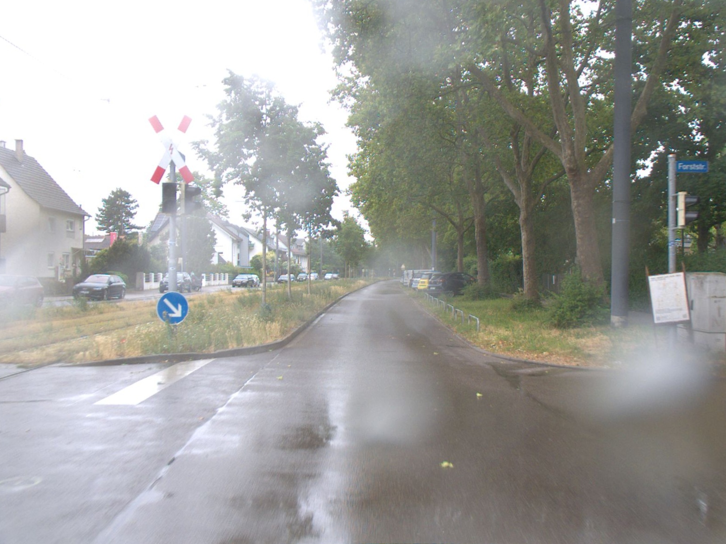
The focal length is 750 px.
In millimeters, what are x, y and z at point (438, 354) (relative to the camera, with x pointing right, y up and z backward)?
(1563, -1635, -15555)

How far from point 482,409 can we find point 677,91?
512 inches

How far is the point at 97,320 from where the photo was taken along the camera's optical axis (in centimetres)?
2450

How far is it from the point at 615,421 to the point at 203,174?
29.7 ft

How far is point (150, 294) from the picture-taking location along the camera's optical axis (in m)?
14.1

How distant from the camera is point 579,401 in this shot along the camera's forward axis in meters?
9.24

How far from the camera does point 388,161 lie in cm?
3666

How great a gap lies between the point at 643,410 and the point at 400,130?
960 inches

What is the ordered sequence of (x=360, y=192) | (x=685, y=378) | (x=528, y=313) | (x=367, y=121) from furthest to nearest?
1. (x=360, y=192)
2. (x=367, y=121)
3. (x=528, y=313)
4. (x=685, y=378)

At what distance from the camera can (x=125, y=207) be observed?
14.0 metres

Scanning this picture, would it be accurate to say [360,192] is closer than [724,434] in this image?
No

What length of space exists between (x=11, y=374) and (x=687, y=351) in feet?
38.3

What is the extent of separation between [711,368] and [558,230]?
24.2 m

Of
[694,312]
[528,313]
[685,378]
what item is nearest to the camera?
[685,378]

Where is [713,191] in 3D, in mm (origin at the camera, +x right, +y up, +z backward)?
(9535, 2089, -20169)

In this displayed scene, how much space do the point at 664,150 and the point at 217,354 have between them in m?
19.0

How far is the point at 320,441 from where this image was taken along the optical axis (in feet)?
46.3

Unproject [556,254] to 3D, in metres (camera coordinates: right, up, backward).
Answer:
(10.65, 0.94, -41.00)

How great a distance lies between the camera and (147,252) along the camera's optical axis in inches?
554

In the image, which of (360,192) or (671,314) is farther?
(360,192)

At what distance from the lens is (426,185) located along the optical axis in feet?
129

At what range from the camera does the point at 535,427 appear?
7.70 meters
